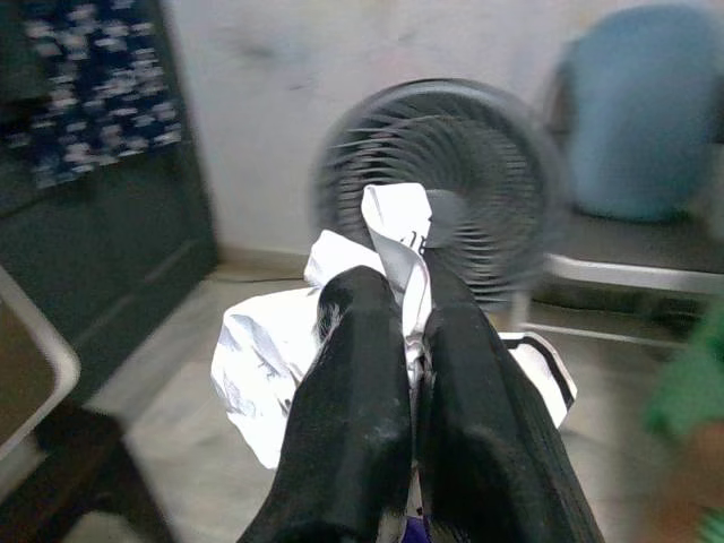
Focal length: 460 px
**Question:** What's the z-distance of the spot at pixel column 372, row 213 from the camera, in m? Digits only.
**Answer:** 0.102

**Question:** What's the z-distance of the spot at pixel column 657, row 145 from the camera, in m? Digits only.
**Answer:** 0.976

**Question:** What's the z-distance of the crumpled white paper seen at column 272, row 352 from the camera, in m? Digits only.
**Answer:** 0.098

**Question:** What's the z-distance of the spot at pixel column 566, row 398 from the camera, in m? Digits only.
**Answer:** 0.095

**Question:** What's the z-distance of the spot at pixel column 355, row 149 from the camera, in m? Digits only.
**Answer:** 0.467

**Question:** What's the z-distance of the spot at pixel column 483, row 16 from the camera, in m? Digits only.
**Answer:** 1.070

